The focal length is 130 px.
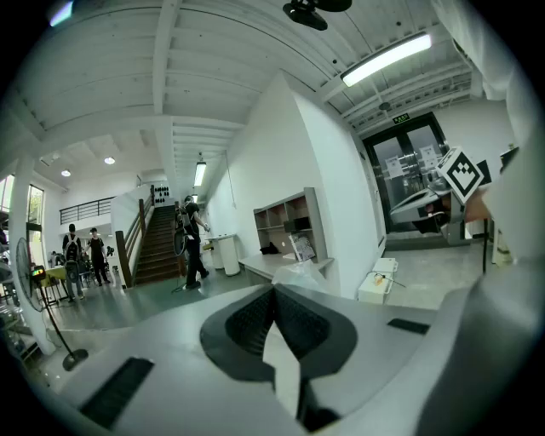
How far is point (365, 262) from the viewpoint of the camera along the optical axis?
1349 mm

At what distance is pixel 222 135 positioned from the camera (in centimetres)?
211.9

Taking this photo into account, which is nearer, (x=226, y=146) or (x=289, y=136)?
(x=289, y=136)

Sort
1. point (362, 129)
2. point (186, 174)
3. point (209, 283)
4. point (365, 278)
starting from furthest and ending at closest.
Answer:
point (186, 174) > point (362, 129) > point (209, 283) > point (365, 278)

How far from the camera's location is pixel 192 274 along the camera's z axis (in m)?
1.948

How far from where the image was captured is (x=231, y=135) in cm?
217.8

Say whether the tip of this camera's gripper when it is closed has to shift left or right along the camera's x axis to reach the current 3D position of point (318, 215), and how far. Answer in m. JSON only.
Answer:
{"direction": "right", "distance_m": 0.377}

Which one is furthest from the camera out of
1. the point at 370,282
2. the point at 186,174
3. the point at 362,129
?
the point at 186,174

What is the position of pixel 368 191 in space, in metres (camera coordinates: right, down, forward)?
(1.577, -0.460, 1.795)

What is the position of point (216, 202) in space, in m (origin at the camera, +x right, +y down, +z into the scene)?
(-1.683, -0.515, 3.710)

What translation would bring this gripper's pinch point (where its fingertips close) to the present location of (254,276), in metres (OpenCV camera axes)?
(-0.233, 0.668, 1.418)

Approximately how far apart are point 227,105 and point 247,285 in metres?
2.663

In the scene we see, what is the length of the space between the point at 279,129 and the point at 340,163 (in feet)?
2.488

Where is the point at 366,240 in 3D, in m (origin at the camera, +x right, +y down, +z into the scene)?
(1.219, 0.277, 1.428)

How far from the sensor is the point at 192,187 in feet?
13.209

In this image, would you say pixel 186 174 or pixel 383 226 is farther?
pixel 186 174

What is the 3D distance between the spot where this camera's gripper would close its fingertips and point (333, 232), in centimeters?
97.8

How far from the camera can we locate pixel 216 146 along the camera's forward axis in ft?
7.753

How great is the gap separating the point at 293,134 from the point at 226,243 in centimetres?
203.3

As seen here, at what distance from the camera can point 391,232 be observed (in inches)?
95.07

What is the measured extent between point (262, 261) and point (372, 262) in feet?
5.203

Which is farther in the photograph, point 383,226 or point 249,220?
point 383,226

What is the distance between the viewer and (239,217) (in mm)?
2470

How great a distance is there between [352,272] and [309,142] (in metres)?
1.291

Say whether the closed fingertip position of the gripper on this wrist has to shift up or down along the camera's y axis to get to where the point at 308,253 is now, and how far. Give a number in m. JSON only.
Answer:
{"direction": "down", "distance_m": 0.251}

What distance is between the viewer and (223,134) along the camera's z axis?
82.69 inches

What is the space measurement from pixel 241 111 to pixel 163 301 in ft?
10.269
